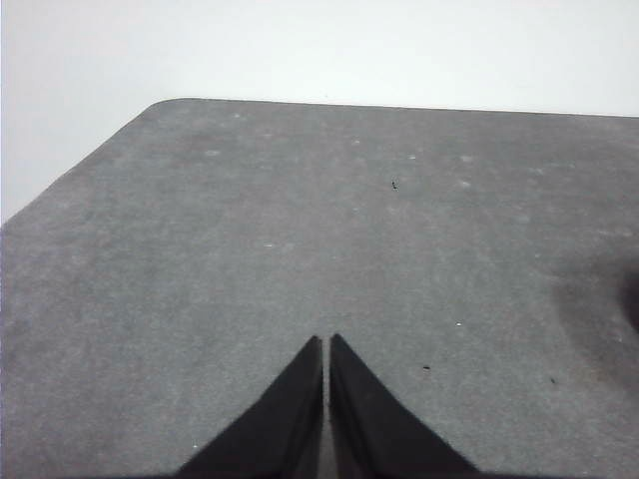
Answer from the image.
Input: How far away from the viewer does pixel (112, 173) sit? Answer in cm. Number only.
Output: 46.9
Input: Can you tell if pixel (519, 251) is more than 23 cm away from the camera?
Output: Yes.
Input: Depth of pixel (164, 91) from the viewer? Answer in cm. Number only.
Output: 67.7
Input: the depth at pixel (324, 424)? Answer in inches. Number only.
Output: 9.2
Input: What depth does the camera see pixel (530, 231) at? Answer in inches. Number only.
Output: 15.9
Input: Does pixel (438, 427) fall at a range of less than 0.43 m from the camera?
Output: Yes.
